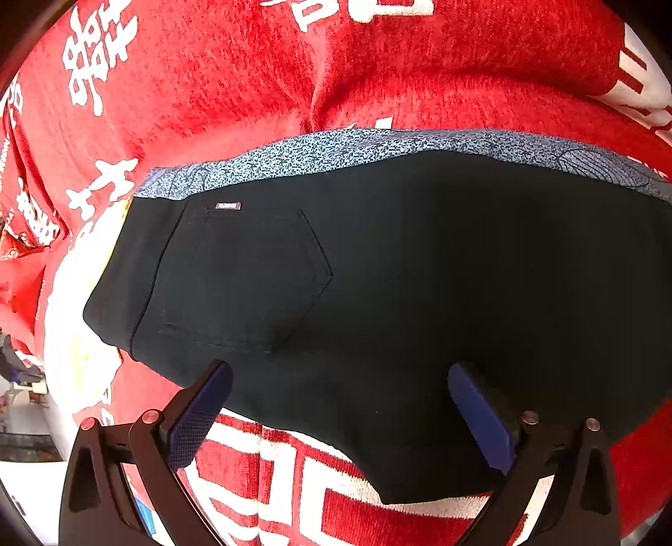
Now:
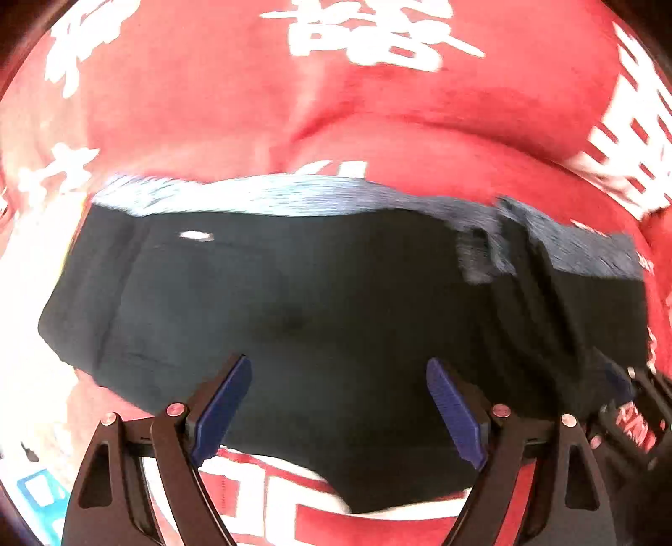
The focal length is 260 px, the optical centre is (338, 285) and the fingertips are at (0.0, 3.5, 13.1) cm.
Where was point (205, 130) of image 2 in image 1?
[233, 121]
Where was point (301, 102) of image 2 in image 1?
[316, 73]
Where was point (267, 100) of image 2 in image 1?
[284, 79]
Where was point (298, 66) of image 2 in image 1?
[305, 40]
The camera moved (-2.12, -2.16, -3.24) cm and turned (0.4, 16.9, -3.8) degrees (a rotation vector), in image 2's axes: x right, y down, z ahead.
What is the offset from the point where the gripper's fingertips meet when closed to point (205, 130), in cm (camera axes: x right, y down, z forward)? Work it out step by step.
Same point in image 1: (233, 121)
Lens distortion: too large to triangulate
Depth ≈ 21.8 cm
Right of the camera ≈ -14.5 cm
Down from the camera ≈ -16.8 cm
From the fingertips = (right, down, depth) - fingertips = (-14.5, -16.8, 21.8) - (0.0, 3.5, 13.1) = (-14.5, -20.3, 8.7) cm
Would closing now pinch that exact spot? no
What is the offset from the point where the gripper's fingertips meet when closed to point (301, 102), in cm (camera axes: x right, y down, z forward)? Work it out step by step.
Same point in image 1: (316, 73)
Lens distortion: too large to triangulate
Depth ≈ 20.0 cm
Right of the camera ≈ -3.5 cm
Down from the camera ≈ -17.3 cm
From the fingertips = (right, down, depth) - fingertips = (-3.5, -17.3, 20.0) - (0.0, 3.5, 13.1) = (-3.5, -20.8, 6.9) cm
Would closing now pinch that exact spot? no
